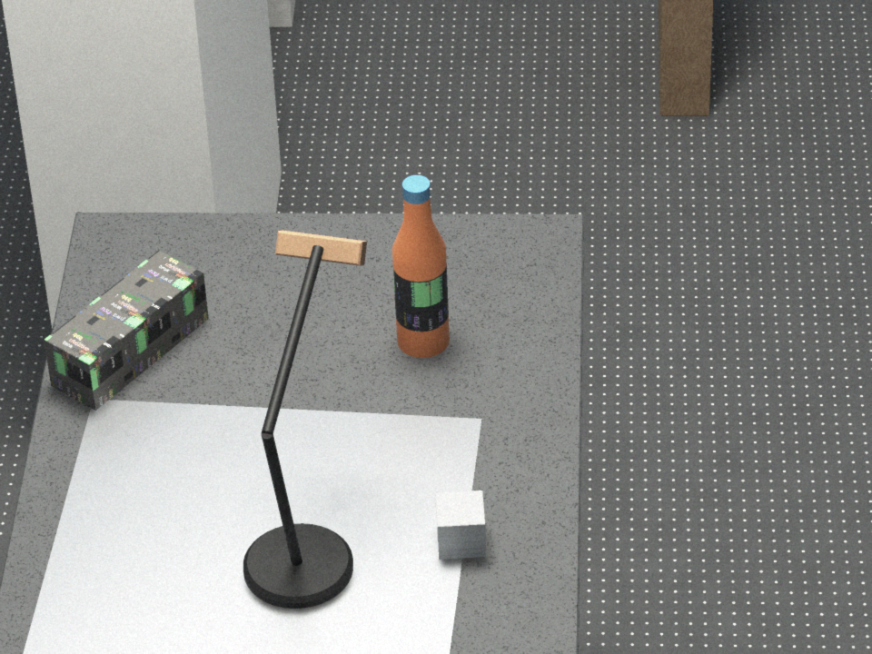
[request] 0.08 m of clearance, enough for the cube at <460, 524>? Answer yes or no.
[reply] Yes.
[request] Jaw opening for the box at <126, 330>?
[reply] Approx. 0.10 m.
[request] If you measured the box at <126, 330> with a tape, what would you get along its longest side?
[reply] Approx. 0.21 m.
[request] Give your best guess for how wide the bottle is.
[reply] Approx. 0.06 m.
[request] What distance separates the cube at <460, 524> from the camera?
[reply] Approx. 3.26 m.
[request] Let me know the depth of the box at <126, 330>.
[reply] Approx. 3.47 m.
